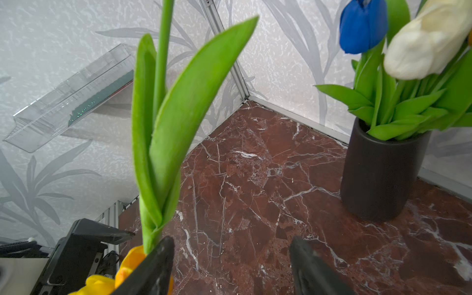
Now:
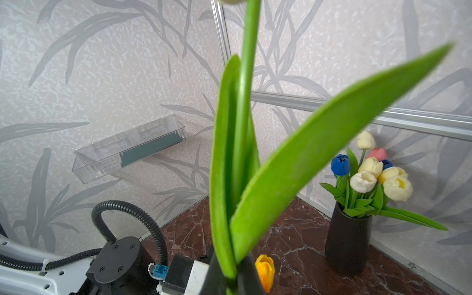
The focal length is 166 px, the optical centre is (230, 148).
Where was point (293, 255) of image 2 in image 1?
[296, 200]
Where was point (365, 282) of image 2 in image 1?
[401, 230]
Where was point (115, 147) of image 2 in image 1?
[63, 104]
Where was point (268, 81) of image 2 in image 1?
out of view
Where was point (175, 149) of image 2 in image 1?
hidden
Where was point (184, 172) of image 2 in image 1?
hidden
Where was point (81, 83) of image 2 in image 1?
out of view
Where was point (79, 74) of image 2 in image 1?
out of view
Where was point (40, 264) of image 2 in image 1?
moved
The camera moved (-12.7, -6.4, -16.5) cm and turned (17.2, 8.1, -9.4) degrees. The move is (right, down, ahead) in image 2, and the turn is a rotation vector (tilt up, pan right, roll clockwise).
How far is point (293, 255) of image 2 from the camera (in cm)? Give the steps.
Match in image 1: (296, 200)
Lens distortion: small, but non-square pixels can throw off triangulation
Depth by eye ≈ 52.9 cm
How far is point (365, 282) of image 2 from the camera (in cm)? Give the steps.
Match in image 1: (401, 230)
Lens distortion: small, but non-square pixels can throw off triangulation
Depth by eye ≈ 43.9 cm
